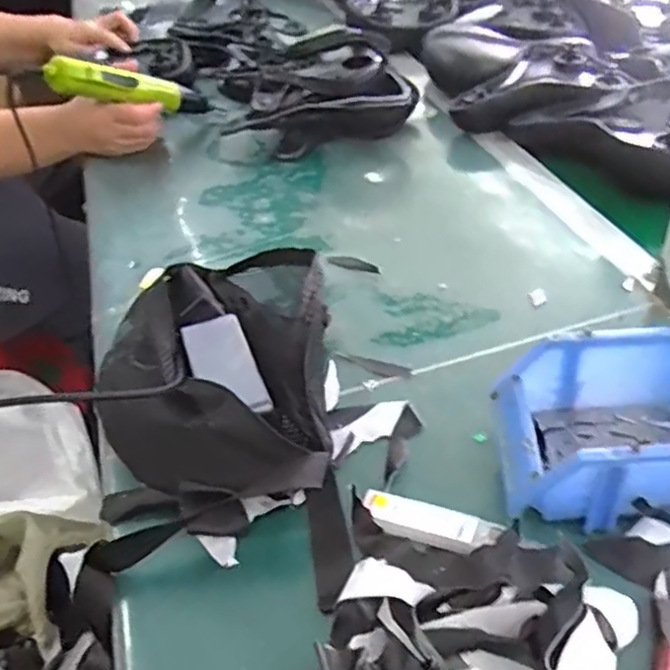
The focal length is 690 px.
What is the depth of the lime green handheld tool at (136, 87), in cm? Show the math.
Opposite edges: (42, 71), (210, 106)
Physical size across the view ≈ 23.1 cm
Apparent size = sqrt((210 - 42)^2 + (106 - 71)^2) = 172 px
Distance from the camera = focal length * physical size / apparent size = 690 * 23.1 / 172 = 92.7 cm
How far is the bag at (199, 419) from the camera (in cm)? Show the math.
Opposite edges: (213, 268), (213, 540)
Physical size across the view ≈ 21.4 cm
Apparent size = 540 - 268 = 272 px
Distance from the camera = focal length * physical size / apparent size = 690 * 21.4 / 272 = 54.3 cm
